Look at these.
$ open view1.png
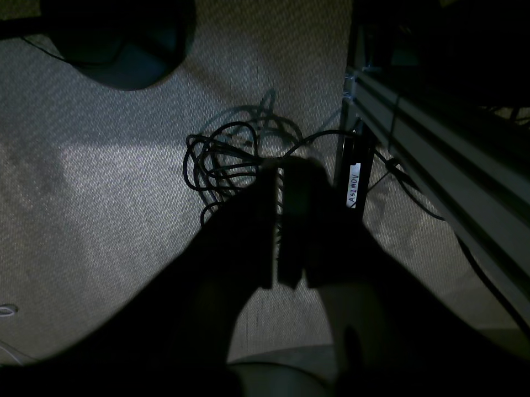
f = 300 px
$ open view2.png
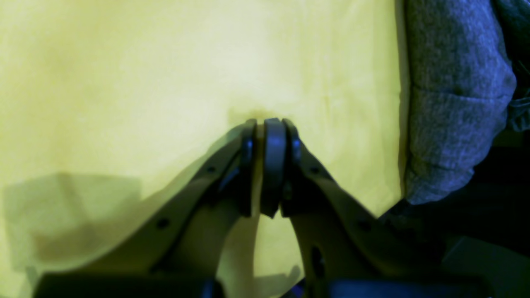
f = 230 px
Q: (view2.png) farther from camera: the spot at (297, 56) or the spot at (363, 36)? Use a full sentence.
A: Comparing the spot at (363, 36) and the spot at (297, 56), the more distant object is the spot at (363, 36).
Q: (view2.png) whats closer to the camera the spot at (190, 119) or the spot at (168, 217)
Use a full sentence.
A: In the depth comparison of the spot at (190, 119) and the spot at (168, 217), the closer one is the spot at (168, 217).
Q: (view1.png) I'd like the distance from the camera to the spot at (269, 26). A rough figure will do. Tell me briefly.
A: The spot at (269, 26) sits 39 cm from the camera.
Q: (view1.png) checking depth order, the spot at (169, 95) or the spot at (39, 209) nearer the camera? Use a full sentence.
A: Looking at the spot at (169, 95) and the spot at (39, 209), what sits nearer the lens is the spot at (169, 95).
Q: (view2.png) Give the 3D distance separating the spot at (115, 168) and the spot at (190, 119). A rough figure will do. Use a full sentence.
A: The straight-line distance between the spot at (115, 168) and the spot at (190, 119) is 4 cm.
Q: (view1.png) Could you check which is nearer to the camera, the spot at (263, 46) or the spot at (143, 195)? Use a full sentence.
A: Of the two, the spot at (263, 46) and the spot at (143, 195), the one nearest the camera is the spot at (263, 46).
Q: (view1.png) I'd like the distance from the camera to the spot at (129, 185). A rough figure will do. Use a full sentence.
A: The picture puts the spot at (129, 185) at a depth of 52 cm.
